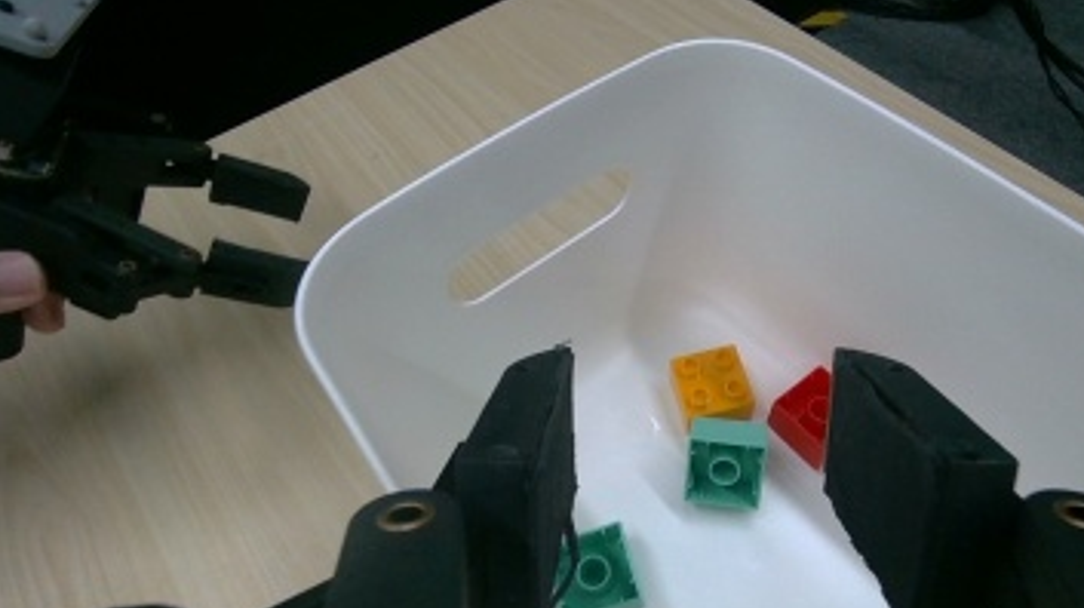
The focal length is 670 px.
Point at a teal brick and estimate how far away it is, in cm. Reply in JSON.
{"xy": [729, 440], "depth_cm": 27.0}
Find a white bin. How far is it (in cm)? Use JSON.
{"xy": [809, 234], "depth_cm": 26.7}
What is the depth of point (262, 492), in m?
0.306
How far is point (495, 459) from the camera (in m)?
0.071
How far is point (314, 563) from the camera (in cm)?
28.8
